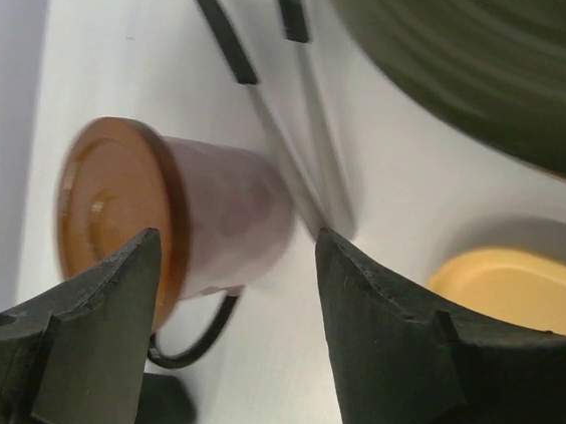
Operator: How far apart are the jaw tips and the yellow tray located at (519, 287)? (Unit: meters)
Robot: 0.12m.
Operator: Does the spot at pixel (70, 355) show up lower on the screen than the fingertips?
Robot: Yes.
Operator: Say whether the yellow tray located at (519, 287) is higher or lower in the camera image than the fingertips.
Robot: Lower.
